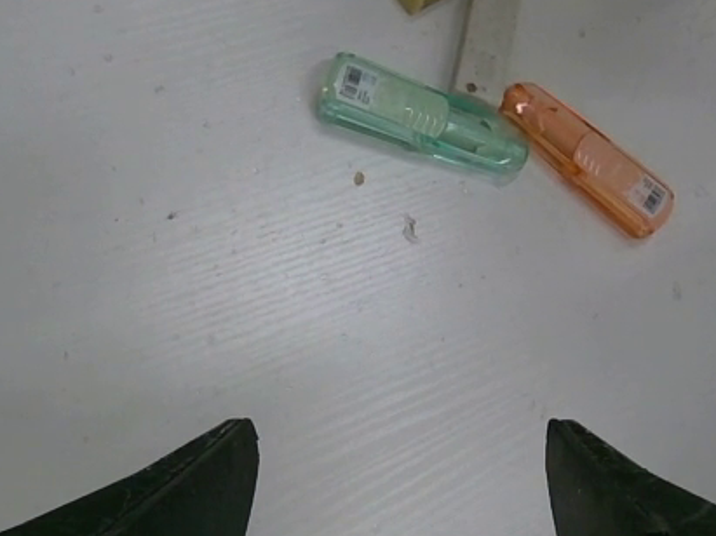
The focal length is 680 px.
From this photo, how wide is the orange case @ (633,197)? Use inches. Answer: It measures about 0.9 in.
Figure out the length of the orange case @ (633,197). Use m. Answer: around 0.084 m
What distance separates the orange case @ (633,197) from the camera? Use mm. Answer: The orange case @ (633,197) sits about 280 mm away.
